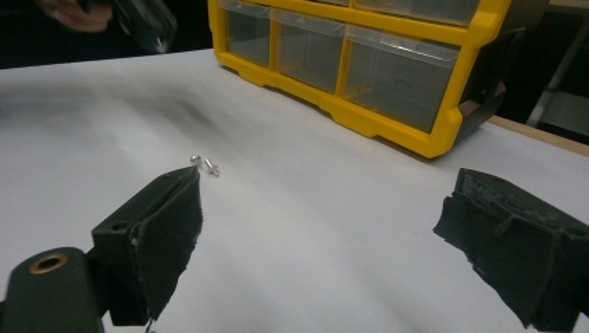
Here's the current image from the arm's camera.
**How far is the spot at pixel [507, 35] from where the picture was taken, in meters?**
0.261 meters.

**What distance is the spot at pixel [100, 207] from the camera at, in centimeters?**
22.2 centimeters.

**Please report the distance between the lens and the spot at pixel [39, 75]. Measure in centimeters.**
44.6 centimeters.

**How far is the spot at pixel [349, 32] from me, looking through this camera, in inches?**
12.0 inches.

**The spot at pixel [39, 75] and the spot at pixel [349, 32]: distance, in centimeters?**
45.7 centimeters.

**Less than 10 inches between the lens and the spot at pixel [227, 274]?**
Yes.

